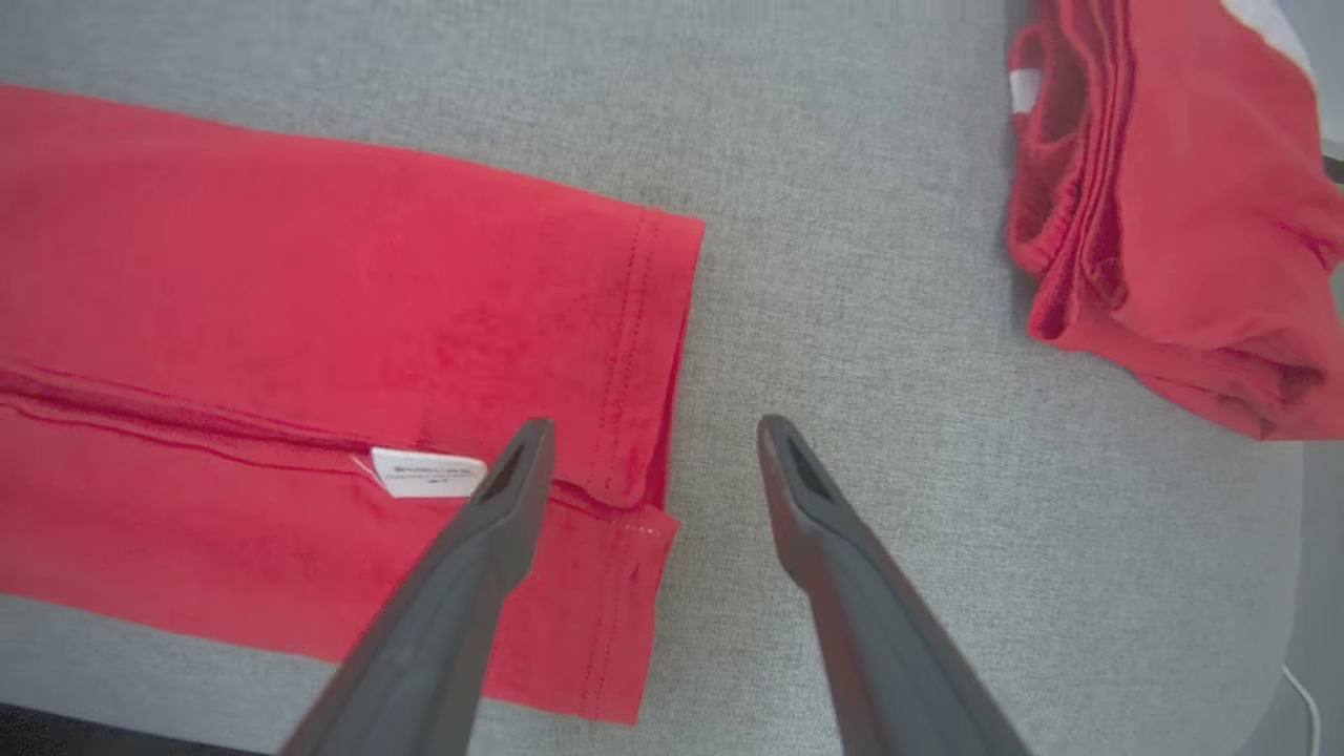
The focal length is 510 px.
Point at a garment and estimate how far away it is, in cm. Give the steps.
Location: (291, 300)
Edge pixels: (273, 649), (369, 147)
Size in the image = sqrt((369 - 273)^2 + (649 - 147)^2) = 511 px
Actual size ≈ 15.6 cm
Distance = focal length * actual size / size in the image = 510 * 15.6 / 511 = 15.6 cm
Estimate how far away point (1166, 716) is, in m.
0.187
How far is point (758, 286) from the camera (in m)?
0.167
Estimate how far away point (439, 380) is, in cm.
15.7
